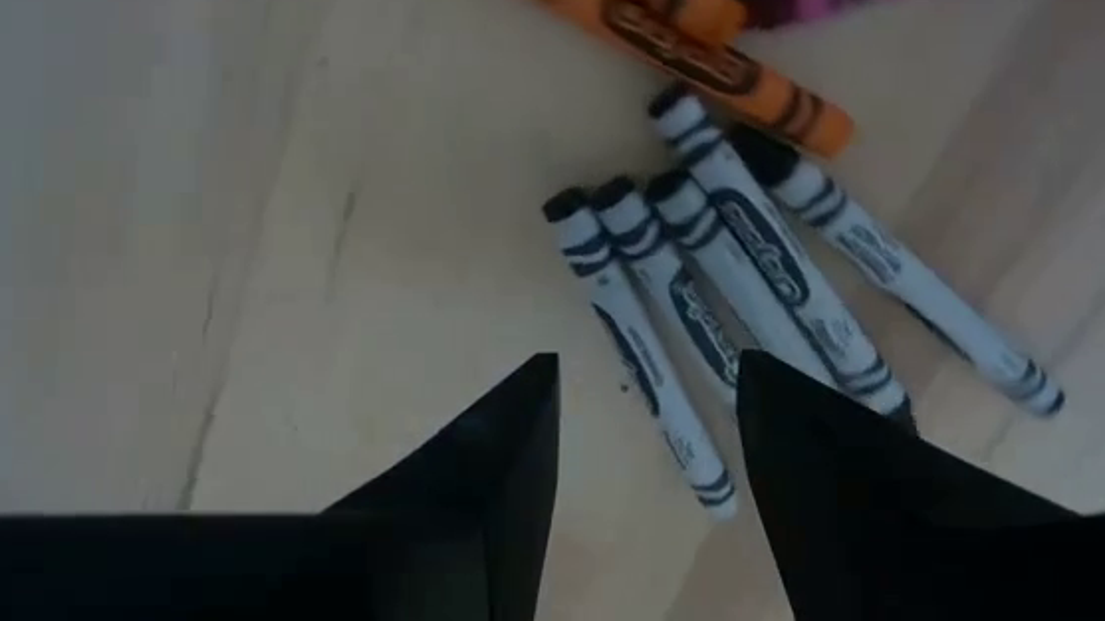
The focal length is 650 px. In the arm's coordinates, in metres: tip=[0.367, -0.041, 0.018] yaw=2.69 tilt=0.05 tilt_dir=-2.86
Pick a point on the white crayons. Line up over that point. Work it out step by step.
White crayons: at (742, 294)
Going straight down, the gripper lands at: (637, 332)
Error right in the picture ≈ 0.019 m
Error up in the picture ≈ 0.008 m
Picture right, in the arm's axes = (cos(yaw), sin(yaw)) = (cos(2.69), sin(2.69)) = (-0.900, 0.436)
Picture up, in the arm's axes = (-sin(yaw), cos(yaw)) = (-0.436, -0.900)
Move = error right * picture right + error up * picture up = 0.019 * (-0.900, 0.436) + 0.008 * (-0.436, -0.900) = (-0.021, 0.001) m
Target = tip + move = (0.367, -0.041) + (-0.021, 0.001) = (0.346, -0.040) m
Distance to move = sqrt((-0.021)^2 + 0.001^2) = 0.021 m
Already lined up (within 0.02 m)? 0.021 >= 0.02, so no
